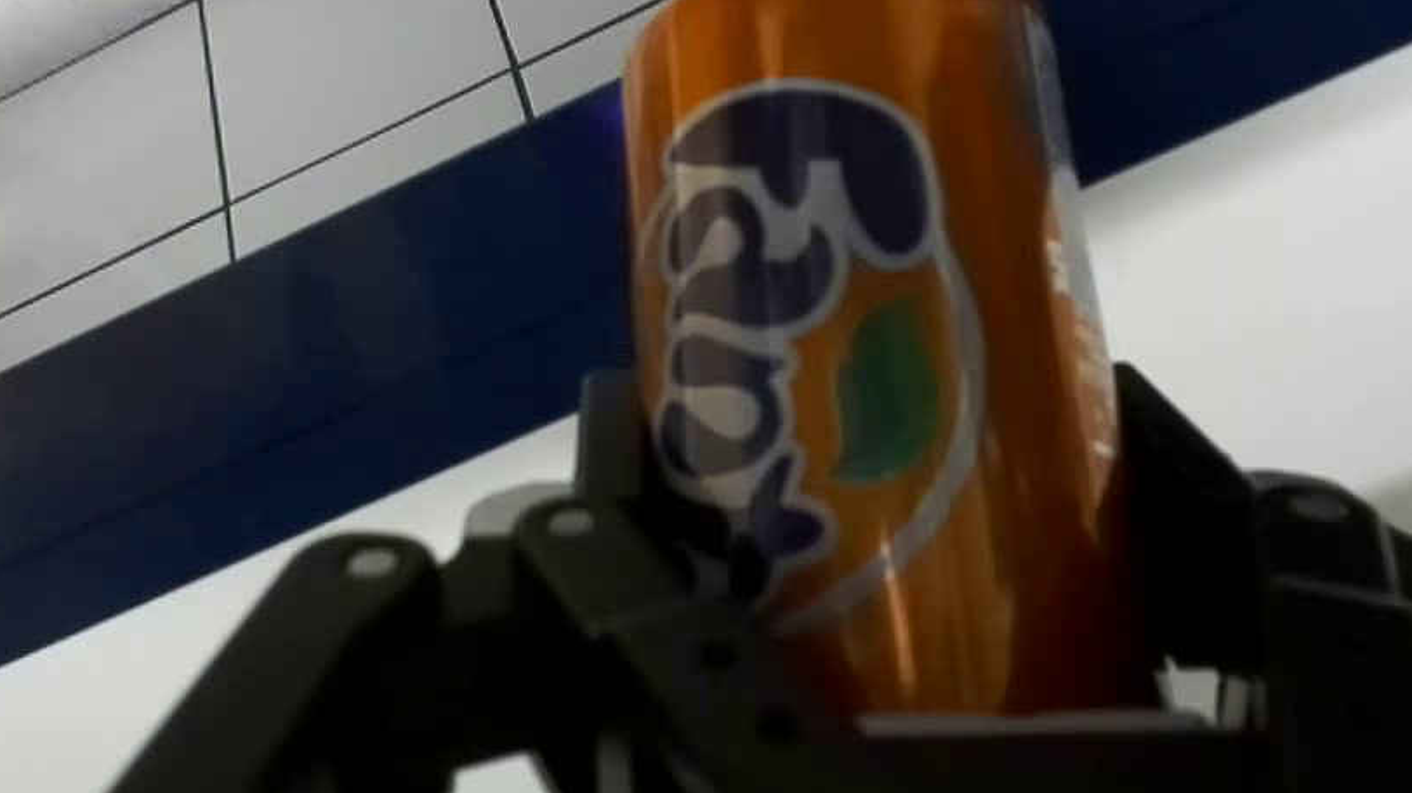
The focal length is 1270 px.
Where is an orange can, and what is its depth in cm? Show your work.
Location: (874, 368)
Edges: (638, 372), (1094, 307)
Apparent span = √((1094 - 638)² + (372 - 307)²) = 461 px
Real span ≈ 5.2 cm
Distance = focal length · real span / apparent span = 1270 · 5.2 / 461 = 14.3 cm
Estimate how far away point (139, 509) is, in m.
0.260
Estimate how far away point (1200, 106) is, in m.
0.227
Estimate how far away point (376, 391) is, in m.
0.256
